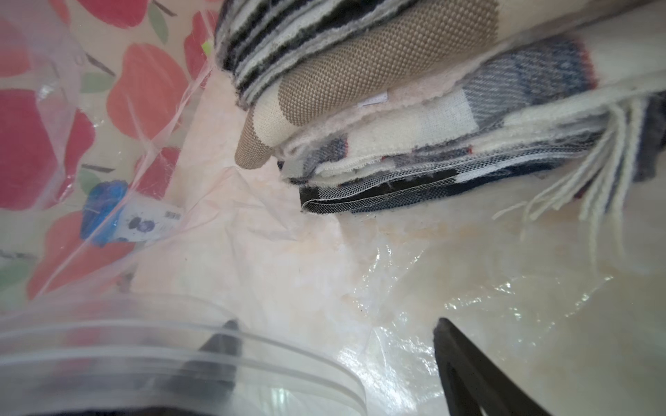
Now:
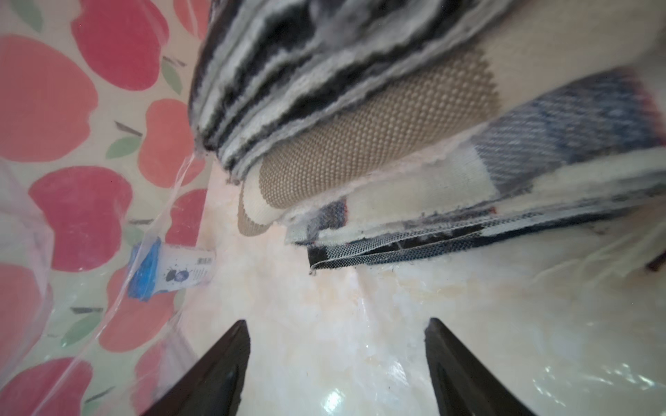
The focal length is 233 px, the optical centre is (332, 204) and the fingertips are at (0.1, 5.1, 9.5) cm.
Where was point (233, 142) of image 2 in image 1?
[261, 52]
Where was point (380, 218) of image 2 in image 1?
[380, 149]
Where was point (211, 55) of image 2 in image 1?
out of view
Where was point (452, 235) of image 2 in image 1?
[433, 177]
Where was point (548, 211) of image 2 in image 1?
[509, 156]
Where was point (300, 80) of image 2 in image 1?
out of view
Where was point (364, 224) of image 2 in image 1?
[363, 155]
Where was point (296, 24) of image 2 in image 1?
out of view
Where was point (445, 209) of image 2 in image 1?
[435, 141]
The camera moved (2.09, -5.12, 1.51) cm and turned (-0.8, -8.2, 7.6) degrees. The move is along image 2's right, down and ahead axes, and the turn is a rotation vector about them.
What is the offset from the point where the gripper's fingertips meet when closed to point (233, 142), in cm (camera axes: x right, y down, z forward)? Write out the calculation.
Same point in image 1: (261, 52)
Lens distortion: small, but non-square pixels can throw off triangulation
Depth by eye ≈ 12.6 cm
Right of the camera ≈ -5.3 cm
Down from the camera ≈ -3.1 cm
Offset = (right, down, depth) - fingertips = (-5.3, -3.1, 12.6) - (0.1, 5.1, 9.5) = (-5.4, -8.2, 3.1) cm
Between the fingers? no
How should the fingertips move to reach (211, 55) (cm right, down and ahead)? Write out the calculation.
Same point in image 1: out of view, so can't triangulate
Depth by eye ≈ 9.3 cm
Right of the camera ≈ -4.8 cm
Down from the camera ≈ -5.5 cm
Offset = (right, down, depth) - fingertips = (-4.8, -5.5, 9.3) - (0.1, 5.1, 9.5) = (-4.9, -10.6, -0.2) cm
Between the fingers? no
